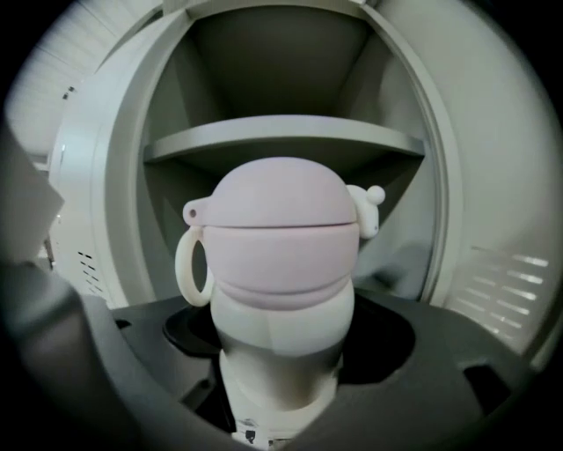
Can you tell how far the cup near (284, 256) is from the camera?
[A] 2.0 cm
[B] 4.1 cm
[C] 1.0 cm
[B]
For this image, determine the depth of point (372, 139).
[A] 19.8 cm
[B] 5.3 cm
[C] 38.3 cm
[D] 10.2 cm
[D]
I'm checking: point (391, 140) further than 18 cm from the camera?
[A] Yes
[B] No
[B]
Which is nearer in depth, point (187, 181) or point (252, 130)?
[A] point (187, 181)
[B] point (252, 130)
[B]
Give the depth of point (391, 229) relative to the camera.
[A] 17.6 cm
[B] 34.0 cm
[A]
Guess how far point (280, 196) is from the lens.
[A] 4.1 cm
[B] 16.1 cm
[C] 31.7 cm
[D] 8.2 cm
[A]
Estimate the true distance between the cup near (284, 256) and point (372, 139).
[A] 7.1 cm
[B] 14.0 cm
[B]
